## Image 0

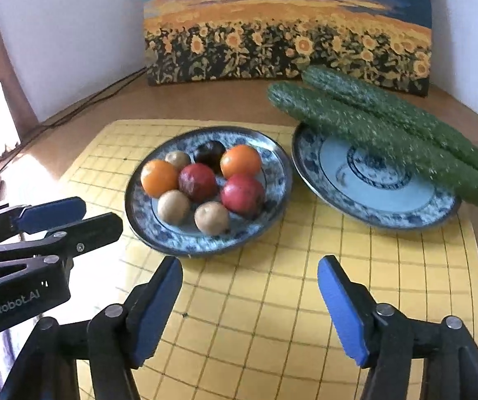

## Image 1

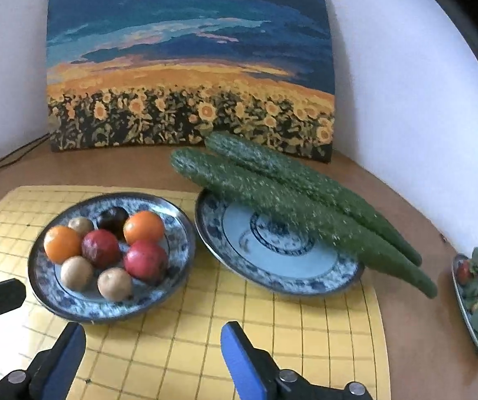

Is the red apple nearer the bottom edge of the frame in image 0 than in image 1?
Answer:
no
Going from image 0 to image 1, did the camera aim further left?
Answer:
no
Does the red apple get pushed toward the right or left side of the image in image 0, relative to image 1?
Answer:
right
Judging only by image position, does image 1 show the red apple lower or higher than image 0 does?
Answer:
lower
